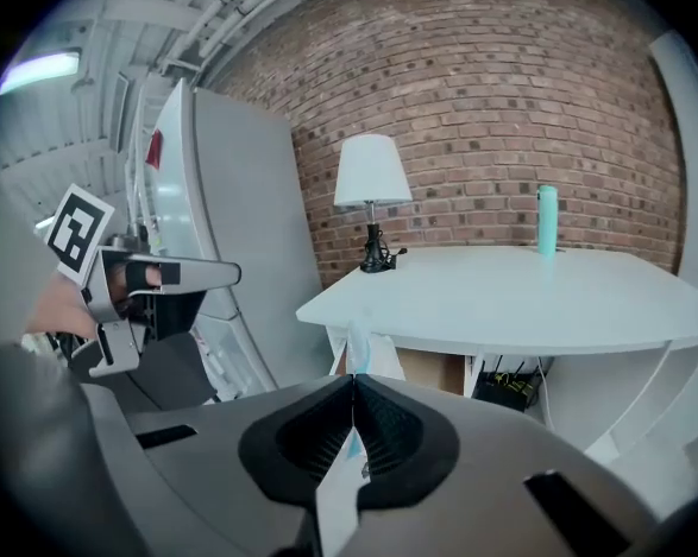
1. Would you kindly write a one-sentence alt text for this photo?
A wide-angle view over a gripper's black fingertips shows a white desk with a lamp and a teal bottle on it, and a second gripper held up at the left.
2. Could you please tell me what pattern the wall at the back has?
Reddish-brown brickwork
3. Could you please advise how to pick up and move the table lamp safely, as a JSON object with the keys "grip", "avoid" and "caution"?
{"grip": "the dark base or stem", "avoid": "lifting it by the white shade", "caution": "unplug it if needed and keep the cord from snagging"}
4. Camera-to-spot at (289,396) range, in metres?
roughly 0.074 metres
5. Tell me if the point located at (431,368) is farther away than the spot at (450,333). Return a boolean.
true
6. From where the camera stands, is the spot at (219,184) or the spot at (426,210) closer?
the spot at (219,184)
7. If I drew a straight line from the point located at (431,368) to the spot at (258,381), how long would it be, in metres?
roughly 0.614 metres
